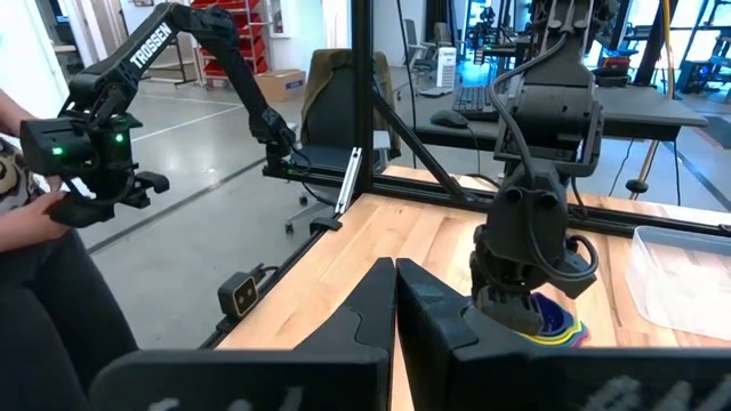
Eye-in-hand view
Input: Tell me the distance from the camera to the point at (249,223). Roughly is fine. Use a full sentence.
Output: The distance from the camera to the point at (249,223) is 96 in.
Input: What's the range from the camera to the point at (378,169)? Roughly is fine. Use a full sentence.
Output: The estimated depth of the point at (378,169) from the camera is 38 in.
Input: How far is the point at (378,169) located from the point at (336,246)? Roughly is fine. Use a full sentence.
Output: The point at (378,169) and the point at (336,246) are 13 in apart.
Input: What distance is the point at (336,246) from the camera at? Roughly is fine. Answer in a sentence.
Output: The distance from the camera to the point at (336,246) comes out to 26 in.
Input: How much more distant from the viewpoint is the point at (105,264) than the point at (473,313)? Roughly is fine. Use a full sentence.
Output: From the viewpoint, the point at (105,264) is farther than the point at (473,313) by approximately 77 in.
